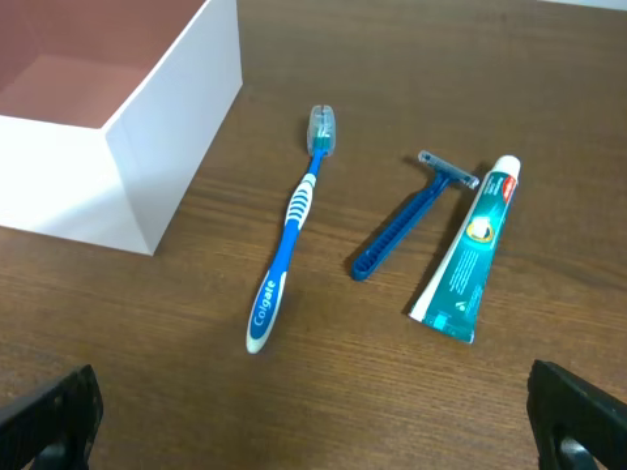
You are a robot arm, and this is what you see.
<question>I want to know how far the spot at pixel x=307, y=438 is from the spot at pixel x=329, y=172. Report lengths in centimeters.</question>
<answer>Looks like 18 centimeters.</answer>
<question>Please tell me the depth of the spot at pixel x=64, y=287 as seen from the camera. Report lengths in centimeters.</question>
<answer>About 24 centimeters from the camera.</answer>
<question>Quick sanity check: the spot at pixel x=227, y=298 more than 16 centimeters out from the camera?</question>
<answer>Yes</answer>
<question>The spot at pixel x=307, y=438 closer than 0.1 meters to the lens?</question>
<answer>No</answer>
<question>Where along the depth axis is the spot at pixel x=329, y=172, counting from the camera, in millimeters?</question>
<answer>Approximately 307 millimeters.</answer>
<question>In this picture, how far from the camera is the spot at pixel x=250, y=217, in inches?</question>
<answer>11 inches, roughly.</answer>
